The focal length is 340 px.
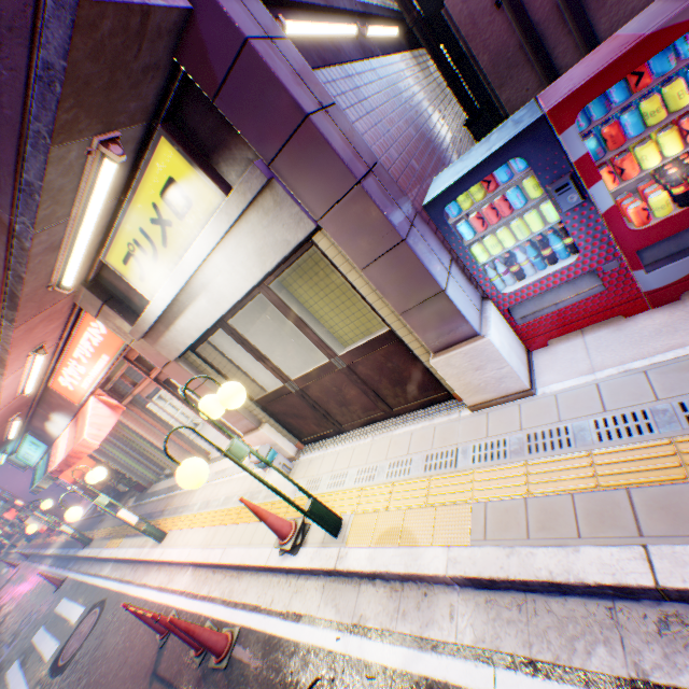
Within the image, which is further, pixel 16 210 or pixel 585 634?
pixel 16 210

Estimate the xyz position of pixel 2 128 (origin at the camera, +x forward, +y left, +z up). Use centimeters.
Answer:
(231, 229, 145)

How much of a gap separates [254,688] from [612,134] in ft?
19.8

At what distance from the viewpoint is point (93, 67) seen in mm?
2061

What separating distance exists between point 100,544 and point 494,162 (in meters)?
15.0

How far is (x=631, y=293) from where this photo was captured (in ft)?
10.4

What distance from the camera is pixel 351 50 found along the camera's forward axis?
13.7 feet

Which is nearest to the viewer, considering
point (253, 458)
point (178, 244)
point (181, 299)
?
point (178, 244)

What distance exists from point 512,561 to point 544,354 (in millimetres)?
2140

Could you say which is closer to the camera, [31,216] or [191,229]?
[31,216]

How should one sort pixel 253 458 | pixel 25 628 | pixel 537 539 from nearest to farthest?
pixel 537 539 → pixel 253 458 → pixel 25 628

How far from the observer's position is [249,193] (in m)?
2.95

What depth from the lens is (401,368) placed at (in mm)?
4148

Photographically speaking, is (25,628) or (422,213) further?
(25,628)

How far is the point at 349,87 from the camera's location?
12.1 ft

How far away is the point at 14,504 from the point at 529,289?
2558 centimetres

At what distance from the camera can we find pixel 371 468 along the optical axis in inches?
174

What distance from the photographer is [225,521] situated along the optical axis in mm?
6227

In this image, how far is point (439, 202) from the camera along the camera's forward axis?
10.4 ft

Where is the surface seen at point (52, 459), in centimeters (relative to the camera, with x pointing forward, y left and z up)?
(1047, 888, -348)

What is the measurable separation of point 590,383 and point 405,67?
19.8ft

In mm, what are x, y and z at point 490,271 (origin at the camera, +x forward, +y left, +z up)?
(3619, -1532, 763)

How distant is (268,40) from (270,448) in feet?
16.9
